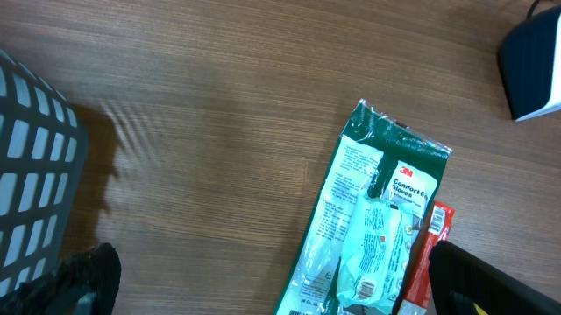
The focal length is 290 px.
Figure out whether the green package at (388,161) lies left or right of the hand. Right, no doubt.
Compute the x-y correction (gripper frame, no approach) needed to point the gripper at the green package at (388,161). Go 12.3 centimetres right and 7.4 centimetres down.
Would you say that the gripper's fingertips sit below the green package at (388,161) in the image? Yes.
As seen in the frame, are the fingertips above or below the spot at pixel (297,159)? The fingertips appear below the spot at pixel (297,159) in the frame.
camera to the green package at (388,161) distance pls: Around 32.5 centimetres.
